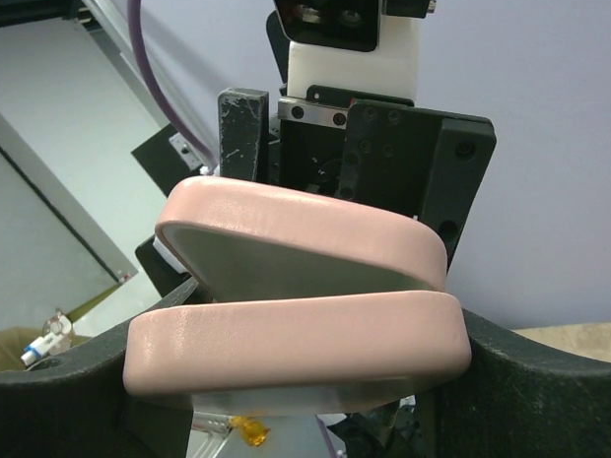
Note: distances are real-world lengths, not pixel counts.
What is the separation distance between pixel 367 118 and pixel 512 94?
0.384 meters

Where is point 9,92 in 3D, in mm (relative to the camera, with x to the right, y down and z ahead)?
(-1576, -728, 2058)

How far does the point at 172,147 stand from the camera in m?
1.139

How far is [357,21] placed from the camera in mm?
151

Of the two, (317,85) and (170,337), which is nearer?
(170,337)

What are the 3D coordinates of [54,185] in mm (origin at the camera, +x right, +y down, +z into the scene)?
(-1400, -242, 2152)

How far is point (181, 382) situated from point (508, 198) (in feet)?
1.831

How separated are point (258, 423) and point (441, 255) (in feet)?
2.696

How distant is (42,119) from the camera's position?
2121 mm

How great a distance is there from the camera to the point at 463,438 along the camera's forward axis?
0.075 meters

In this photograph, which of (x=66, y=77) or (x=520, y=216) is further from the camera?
(x=66, y=77)

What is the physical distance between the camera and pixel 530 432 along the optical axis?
0.182 feet

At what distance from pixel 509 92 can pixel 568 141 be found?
91 mm

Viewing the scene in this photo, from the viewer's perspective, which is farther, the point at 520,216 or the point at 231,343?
the point at 520,216

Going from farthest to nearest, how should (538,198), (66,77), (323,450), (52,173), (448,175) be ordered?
(66,77) → (52,173) → (323,450) → (538,198) → (448,175)

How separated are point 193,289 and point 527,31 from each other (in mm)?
467

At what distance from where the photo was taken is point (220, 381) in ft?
0.209

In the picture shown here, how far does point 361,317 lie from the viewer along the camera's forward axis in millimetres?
67

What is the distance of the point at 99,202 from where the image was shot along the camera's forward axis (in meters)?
2.212

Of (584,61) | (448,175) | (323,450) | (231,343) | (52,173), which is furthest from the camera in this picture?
(52,173)

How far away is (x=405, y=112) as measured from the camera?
0.516ft

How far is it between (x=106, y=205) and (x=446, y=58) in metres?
2.207

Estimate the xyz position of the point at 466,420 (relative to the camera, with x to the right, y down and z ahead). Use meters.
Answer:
(0.030, 0.036, 0.072)
